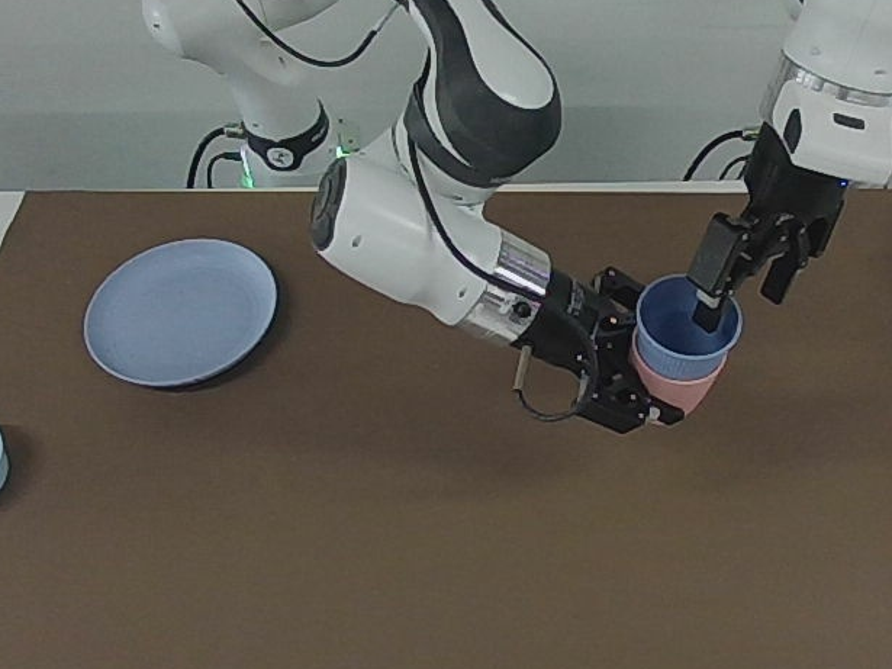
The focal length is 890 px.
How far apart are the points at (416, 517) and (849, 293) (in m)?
0.61
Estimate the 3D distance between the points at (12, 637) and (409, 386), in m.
0.47
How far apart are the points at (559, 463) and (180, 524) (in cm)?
40.8
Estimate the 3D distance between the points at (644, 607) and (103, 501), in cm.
58.8
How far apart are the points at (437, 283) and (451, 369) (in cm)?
41.8
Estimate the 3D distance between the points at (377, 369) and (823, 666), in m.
0.59
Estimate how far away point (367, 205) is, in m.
0.63
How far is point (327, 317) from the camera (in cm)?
110.9
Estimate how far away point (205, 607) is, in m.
0.89
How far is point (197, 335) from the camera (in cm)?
107.9
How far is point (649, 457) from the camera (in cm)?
100.4
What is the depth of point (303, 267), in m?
1.16
